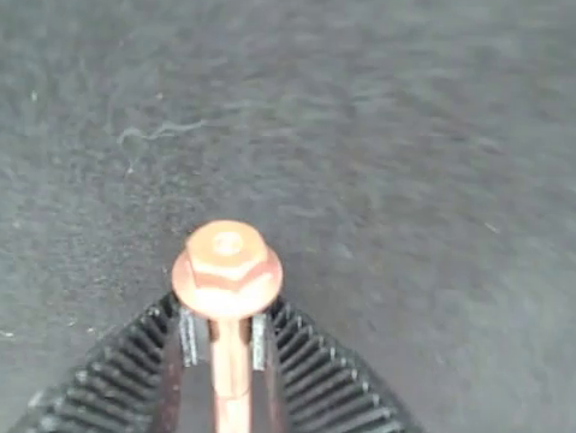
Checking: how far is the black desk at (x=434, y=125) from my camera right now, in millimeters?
114
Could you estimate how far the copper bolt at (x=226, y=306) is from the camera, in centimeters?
10.8
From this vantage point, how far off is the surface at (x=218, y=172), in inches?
4.8
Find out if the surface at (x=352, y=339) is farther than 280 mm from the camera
No
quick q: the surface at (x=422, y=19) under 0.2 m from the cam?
Yes
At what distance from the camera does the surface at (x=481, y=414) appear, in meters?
0.167
